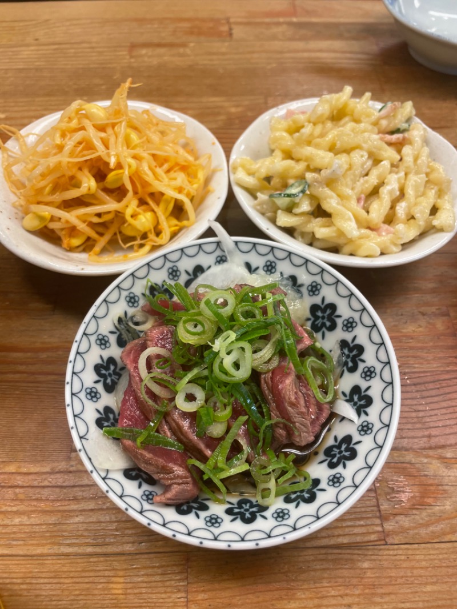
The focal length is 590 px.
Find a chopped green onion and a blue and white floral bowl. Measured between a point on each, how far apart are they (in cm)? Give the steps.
Chopped green onion: at (145, 440), depth ≈ 23.8 cm
Blue and white floral bowl: at (326, 464), depth ≈ 24.3 cm
Offset in the image plane ≈ 7.5 cm
Depth offset = 24.3 - 23.8 = 0.5 cm
Straight-line distance = √(offset in the image plane² + depth offset²) = √(7.5² + 0.5²) = 7.5 cm
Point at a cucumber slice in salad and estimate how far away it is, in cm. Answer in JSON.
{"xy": [290, 194], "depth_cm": 31.7}
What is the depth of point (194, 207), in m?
0.338
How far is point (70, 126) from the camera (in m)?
0.315
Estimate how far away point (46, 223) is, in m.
0.313
